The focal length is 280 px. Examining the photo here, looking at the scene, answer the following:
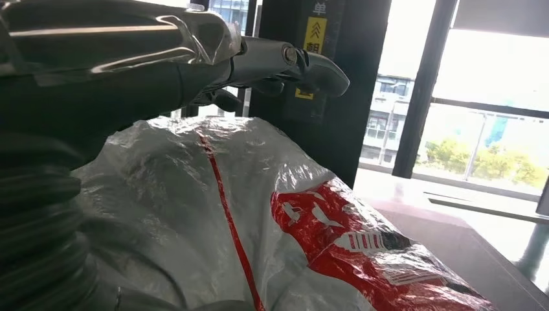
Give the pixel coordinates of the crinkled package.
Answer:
(227, 220)

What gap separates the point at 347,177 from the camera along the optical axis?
37.5 centimetres
